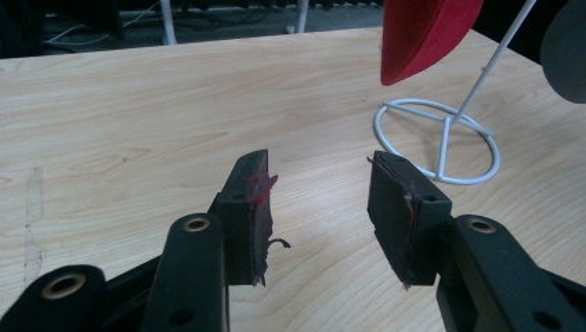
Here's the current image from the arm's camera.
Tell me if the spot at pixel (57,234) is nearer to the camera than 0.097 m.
no
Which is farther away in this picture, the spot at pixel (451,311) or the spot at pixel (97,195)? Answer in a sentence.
When the spot at pixel (451,311) and the spot at pixel (97,195) are compared by camera distance, the farther is the spot at pixel (97,195).
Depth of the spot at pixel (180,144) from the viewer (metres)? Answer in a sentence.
From where the picture was taken, the spot at pixel (180,144) is about 0.275 m away.
